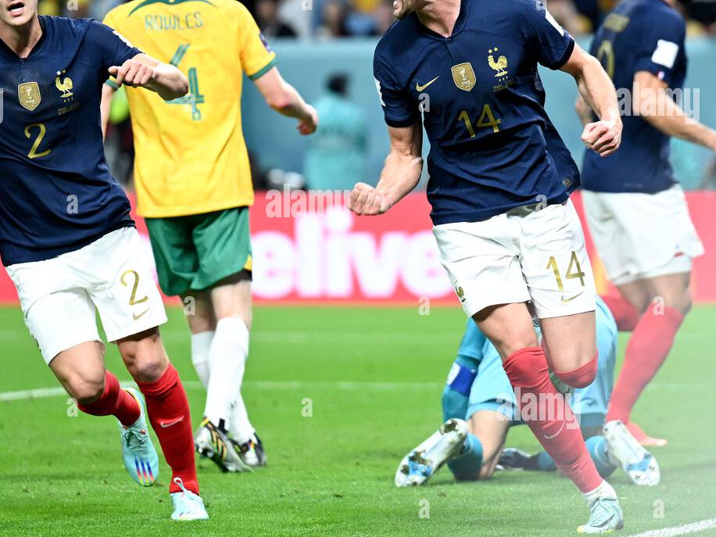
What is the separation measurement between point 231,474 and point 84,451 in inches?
45.4

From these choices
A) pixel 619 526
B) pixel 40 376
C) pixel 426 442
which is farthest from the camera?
pixel 40 376

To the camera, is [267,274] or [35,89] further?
[267,274]

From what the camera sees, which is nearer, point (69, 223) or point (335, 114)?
point (69, 223)

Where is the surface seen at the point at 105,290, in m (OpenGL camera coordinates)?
(-1.06, -0.09, -6.71)

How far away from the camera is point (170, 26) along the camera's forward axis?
8.36 metres

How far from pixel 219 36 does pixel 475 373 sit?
2.23 m

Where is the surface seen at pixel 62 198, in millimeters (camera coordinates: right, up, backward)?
(-1232, 293, -6660)

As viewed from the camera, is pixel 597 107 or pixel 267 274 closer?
pixel 597 107

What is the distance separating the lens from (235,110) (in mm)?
8525

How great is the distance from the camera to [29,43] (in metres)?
6.63

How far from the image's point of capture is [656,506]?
6.95 metres

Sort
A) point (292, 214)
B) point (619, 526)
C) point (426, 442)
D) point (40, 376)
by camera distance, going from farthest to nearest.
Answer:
1. point (292, 214)
2. point (40, 376)
3. point (426, 442)
4. point (619, 526)

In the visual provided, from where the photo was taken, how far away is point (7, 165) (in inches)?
262

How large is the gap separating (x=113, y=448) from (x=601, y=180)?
3062 mm

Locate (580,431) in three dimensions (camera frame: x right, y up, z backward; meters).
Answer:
(0.87, -0.64, -6.35)

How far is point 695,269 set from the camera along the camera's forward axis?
1556 cm

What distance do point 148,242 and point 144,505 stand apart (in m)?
9.20

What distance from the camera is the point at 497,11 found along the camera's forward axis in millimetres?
6441

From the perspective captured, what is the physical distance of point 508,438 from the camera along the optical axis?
9.26 metres

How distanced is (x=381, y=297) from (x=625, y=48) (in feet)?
25.5

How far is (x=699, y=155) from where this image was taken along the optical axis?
16883 millimetres

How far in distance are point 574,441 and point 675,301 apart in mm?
2610
